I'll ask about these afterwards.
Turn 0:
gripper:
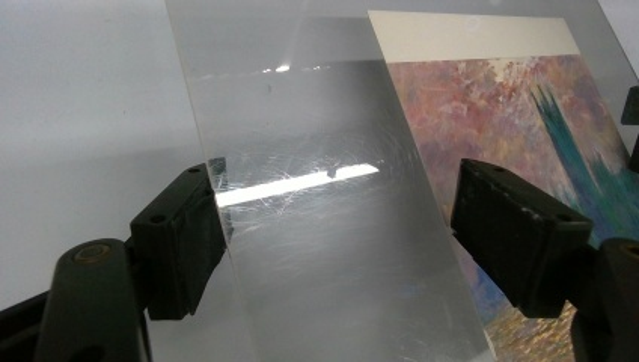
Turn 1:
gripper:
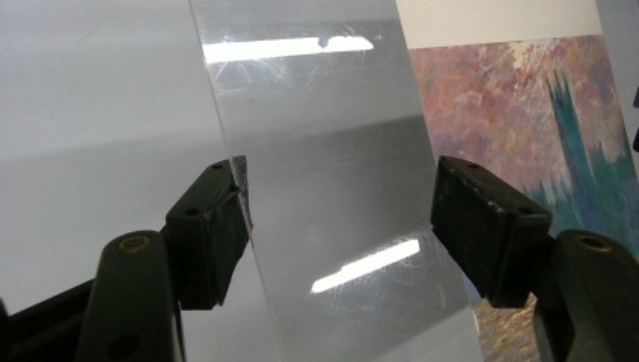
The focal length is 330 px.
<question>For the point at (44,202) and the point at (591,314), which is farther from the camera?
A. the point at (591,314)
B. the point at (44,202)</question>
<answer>B</answer>
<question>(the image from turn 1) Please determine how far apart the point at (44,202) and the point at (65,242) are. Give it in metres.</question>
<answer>0.017 meters</answer>
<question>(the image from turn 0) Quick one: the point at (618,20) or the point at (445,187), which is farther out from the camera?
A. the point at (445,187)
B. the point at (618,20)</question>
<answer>B</answer>
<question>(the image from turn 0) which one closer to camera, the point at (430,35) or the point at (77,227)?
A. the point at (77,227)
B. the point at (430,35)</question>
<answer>A</answer>
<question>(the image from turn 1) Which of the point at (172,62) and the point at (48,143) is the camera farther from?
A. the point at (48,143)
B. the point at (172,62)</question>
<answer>B</answer>
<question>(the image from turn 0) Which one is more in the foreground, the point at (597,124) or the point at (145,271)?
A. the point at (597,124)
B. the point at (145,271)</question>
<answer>B</answer>
